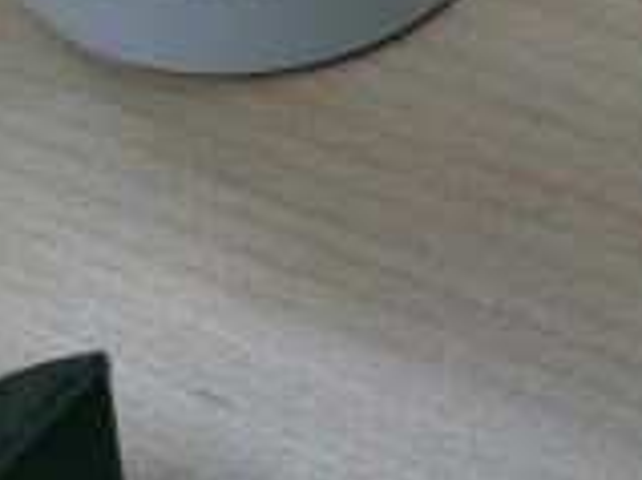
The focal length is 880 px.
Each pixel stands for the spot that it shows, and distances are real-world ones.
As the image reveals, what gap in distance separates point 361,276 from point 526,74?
0.040 meters

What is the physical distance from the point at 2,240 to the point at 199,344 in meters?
0.032

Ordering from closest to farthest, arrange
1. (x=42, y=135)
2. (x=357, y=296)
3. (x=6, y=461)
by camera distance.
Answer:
(x=6, y=461) → (x=357, y=296) → (x=42, y=135)

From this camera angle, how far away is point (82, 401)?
0.078m

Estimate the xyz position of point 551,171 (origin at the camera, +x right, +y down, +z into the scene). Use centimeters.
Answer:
(3.1, -0.9, 11.6)

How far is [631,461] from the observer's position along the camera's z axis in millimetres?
93

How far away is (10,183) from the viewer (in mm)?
128

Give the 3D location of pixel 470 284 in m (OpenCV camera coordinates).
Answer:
(0.019, 0.006, 0.109)

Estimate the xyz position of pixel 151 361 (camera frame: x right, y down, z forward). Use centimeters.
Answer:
(-2.0, 1.5, 10.9)

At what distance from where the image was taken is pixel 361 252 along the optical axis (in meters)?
0.114

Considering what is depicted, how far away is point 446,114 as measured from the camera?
12.4cm

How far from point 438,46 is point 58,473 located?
0.084 metres

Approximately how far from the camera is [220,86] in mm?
132

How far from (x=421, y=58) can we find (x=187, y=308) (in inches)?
1.97

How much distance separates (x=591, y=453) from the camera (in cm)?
9.4

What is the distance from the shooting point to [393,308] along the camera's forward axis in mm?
108

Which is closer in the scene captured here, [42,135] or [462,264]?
[462,264]

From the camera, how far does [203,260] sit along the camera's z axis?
0.116 meters

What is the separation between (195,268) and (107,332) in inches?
0.53

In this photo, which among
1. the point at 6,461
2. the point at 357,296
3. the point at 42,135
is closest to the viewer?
the point at 6,461
